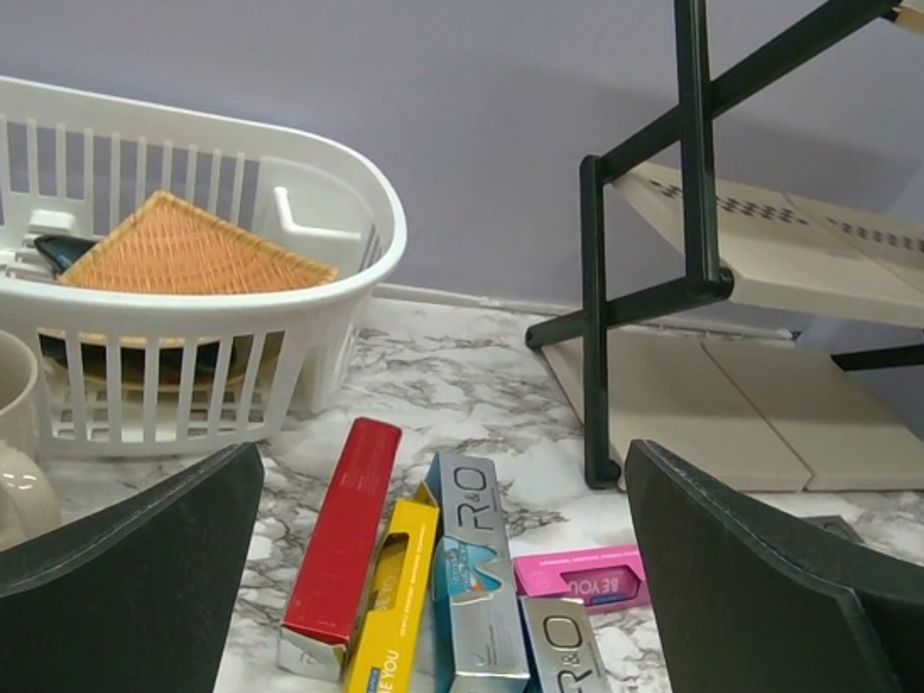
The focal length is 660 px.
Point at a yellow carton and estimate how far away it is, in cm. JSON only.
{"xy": [382, 663], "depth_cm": 37.9}
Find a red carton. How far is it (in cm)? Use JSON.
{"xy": [318, 632], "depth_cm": 37.4}
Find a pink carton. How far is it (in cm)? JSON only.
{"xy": [607, 578], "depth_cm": 48.8}
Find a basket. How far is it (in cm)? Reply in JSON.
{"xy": [152, 376], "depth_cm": 42.2}
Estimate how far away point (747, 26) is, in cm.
71.8
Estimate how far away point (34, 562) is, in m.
0.082
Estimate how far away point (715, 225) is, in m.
0.486
